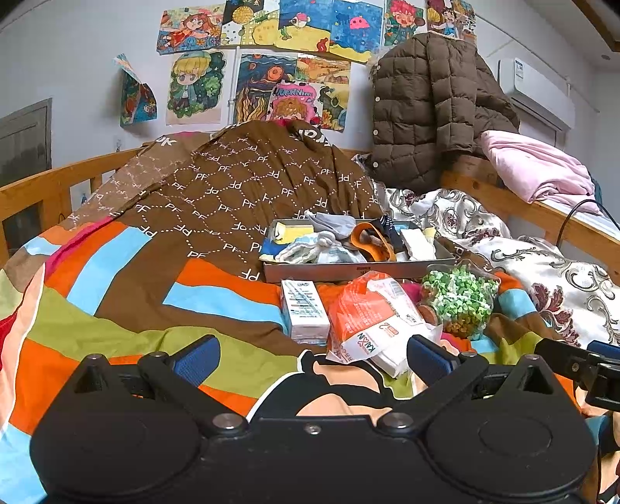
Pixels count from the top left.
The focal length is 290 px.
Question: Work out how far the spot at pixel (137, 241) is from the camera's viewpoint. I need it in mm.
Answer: 390 mm

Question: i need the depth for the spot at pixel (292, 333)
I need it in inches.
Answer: 14 in

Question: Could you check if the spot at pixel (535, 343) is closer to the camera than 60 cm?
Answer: yes

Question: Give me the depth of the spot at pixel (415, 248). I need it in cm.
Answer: 53 cm

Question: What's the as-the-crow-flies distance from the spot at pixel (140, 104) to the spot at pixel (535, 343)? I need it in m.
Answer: 1.50 m

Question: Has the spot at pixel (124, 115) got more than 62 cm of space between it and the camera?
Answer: yes

